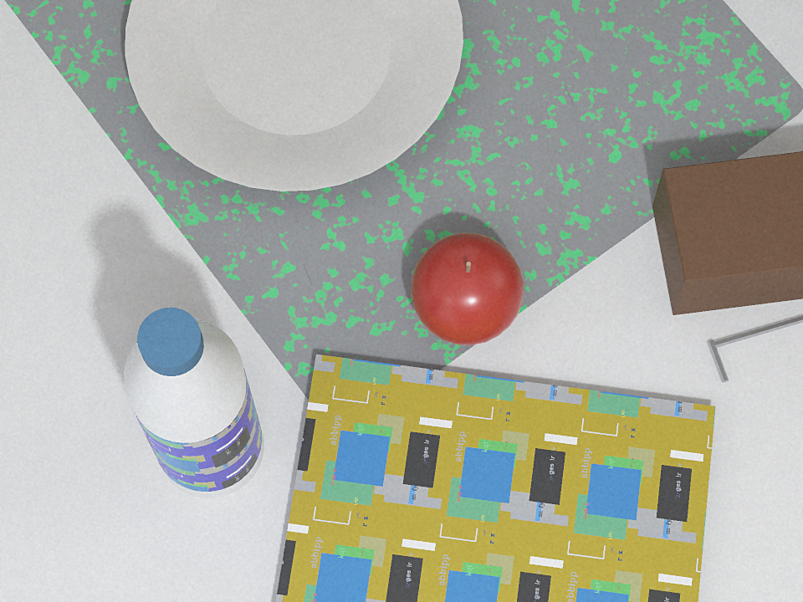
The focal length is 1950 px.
Question: Estimate how far from the lens the bottle @ (194, 404) is. [centimetres]
Answer: around 94.4 cm

Question: How far is the surface at (732, 155) from where the picture was taken? [centimetres]
Answer: around 114.7 cm

Question: What's the depth of the surface at (359, 542) in this frame? [centimetres]
Answer: around 105.8 cm

Question: What's the camera's distance to the surface at (375, 469)? [centimetres]
Answer: around 107.2 cm

Question: Can you tell how far the surface at (453, 268) is from the camera? [centimetres]
Answer: around 106.3 cm

